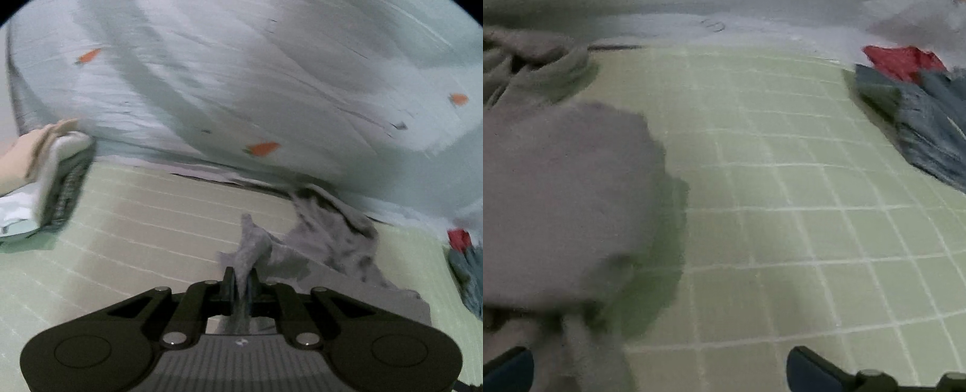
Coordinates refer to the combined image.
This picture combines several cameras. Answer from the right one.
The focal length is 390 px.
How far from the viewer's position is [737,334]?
0.184 m

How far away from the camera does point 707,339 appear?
17.9 cm

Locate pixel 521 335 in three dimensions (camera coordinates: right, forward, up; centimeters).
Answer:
(-9.0, 15.3, -6.1)

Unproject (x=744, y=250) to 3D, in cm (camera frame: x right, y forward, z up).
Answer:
(1.2, 22.7, -3.1)

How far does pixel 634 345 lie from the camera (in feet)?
0.560

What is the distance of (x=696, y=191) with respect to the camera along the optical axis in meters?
0.261

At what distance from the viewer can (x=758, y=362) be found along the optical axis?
0.572 feet

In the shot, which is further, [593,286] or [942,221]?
[942,221]

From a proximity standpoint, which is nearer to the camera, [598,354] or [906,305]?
[598,354]

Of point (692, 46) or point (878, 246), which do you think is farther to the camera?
point (692, 46)

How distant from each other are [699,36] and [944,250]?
0.385m

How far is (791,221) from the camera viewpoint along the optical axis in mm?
254

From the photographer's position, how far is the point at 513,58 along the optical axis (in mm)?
365

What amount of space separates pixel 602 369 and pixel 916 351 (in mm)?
166

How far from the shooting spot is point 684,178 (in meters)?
0.269

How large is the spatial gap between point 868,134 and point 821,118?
4.9 cm

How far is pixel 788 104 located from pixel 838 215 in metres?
0.161
